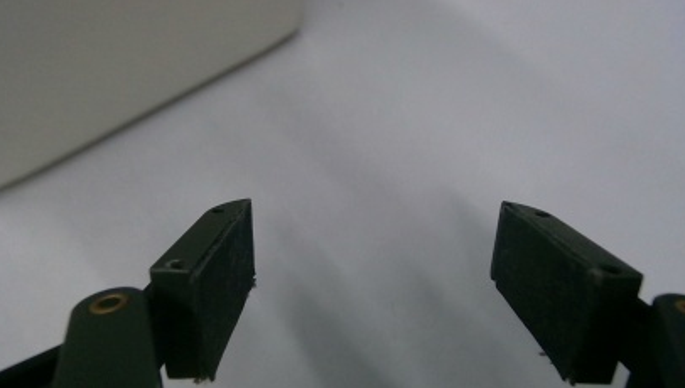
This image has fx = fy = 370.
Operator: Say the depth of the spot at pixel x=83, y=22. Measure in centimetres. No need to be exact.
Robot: I'd estimate 11 centimetres.
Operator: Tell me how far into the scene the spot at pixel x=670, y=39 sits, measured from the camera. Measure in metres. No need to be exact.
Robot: About 0.18 metres.
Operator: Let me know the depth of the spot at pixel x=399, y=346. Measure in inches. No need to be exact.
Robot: Somewhere near 5 inches.
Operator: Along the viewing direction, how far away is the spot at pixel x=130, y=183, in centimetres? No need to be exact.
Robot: Estimated at 14 centimetres.
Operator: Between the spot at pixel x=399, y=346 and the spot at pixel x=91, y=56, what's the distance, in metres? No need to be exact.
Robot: Roughly 0.14 metres in a straight line.
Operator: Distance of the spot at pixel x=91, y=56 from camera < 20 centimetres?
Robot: yes
